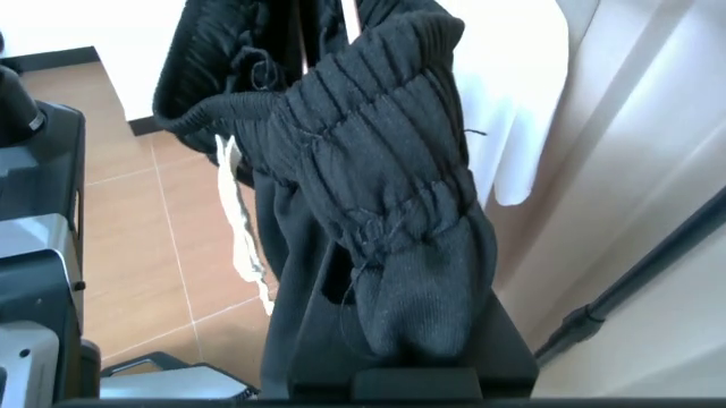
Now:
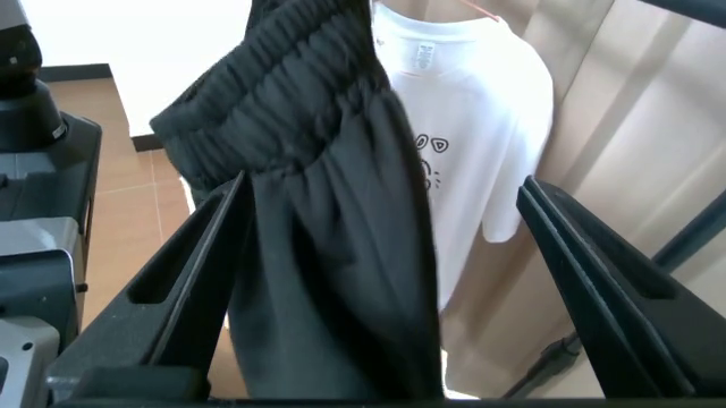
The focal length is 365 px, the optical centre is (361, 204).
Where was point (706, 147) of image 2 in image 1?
out of view
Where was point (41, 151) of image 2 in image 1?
[20, 145]
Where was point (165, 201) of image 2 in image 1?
[168, 184]
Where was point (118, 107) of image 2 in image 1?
[110, 91]
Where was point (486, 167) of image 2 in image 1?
[496, 126]
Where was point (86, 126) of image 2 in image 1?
[67, 114]
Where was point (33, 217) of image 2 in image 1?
[18, 216]
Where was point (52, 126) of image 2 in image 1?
[28, 117]
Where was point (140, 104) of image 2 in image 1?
[131, 87]
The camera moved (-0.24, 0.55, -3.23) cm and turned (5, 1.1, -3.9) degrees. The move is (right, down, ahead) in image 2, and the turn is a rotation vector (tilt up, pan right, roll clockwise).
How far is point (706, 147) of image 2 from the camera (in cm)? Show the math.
In image 1: out of view, so can't triangulate
Depth: about 48.2 cm
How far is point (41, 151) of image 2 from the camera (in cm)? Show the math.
In image 1: (20, 145)
Lens distortion: too large to triangulate
Depth: about 45.8 cm
